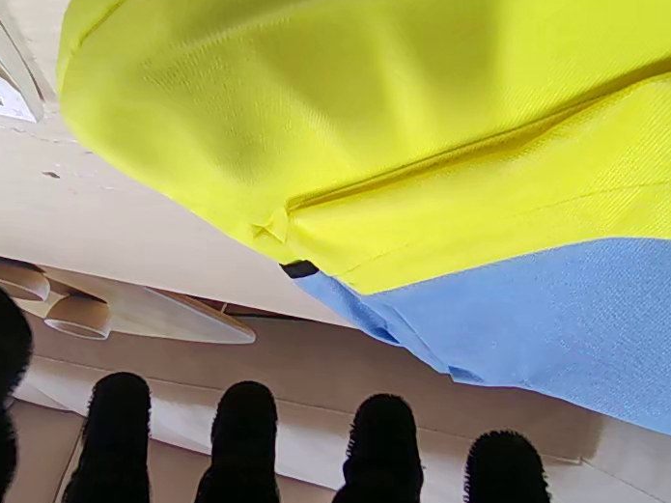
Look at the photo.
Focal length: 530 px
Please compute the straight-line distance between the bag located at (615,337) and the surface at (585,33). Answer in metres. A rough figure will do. Approximately 0.13 m.
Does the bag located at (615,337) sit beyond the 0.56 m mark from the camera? Nope.
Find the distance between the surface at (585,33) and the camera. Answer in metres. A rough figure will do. Approximately 0.15 m.
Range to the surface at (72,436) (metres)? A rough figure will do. Approximately 0.66 m.
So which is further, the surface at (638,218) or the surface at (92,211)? The surface at (92,211).
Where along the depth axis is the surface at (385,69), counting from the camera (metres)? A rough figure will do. Approximately 0.17 m.
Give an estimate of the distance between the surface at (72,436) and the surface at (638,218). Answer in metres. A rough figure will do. Approximately 0.71 m.
